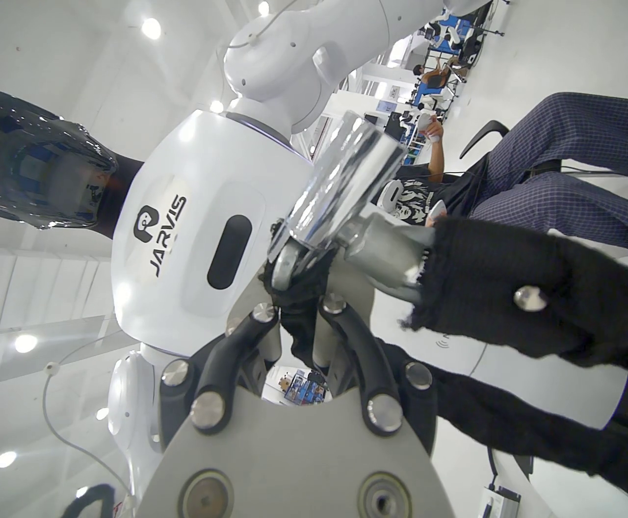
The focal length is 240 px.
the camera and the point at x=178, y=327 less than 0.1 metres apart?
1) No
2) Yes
1) No
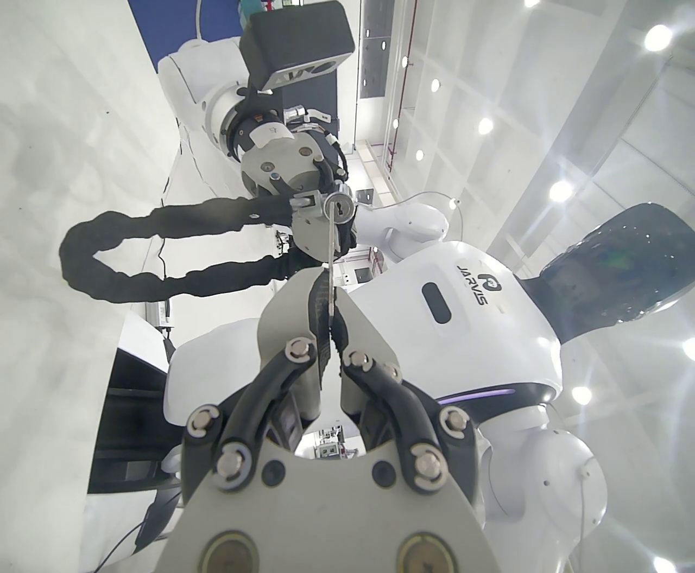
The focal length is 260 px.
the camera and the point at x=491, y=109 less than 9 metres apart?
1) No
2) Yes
2) Yes
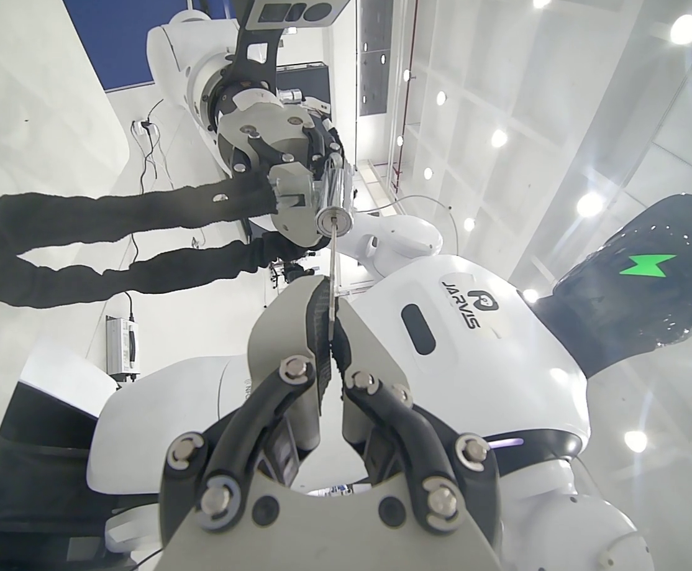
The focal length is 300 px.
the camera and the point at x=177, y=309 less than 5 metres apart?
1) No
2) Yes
2) Yes
